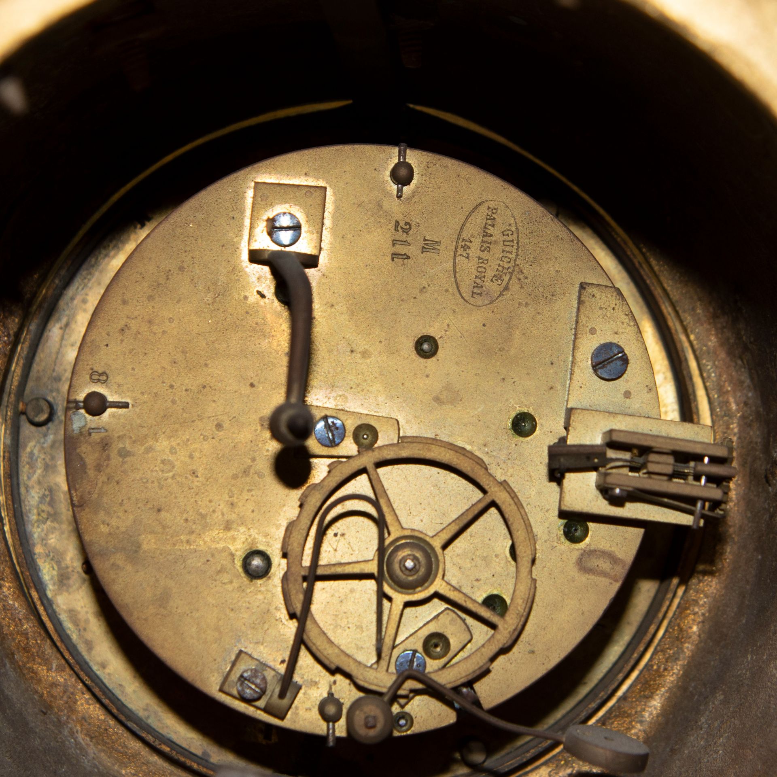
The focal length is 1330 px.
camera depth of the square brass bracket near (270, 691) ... 181 mm.
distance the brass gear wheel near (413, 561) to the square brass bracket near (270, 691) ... 27 mm.
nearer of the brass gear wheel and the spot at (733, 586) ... The brass gear wheel.
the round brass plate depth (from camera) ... 189 mm.
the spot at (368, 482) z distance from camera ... 183 mm.
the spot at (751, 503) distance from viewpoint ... 205 mm.
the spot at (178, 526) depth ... 185 mm.
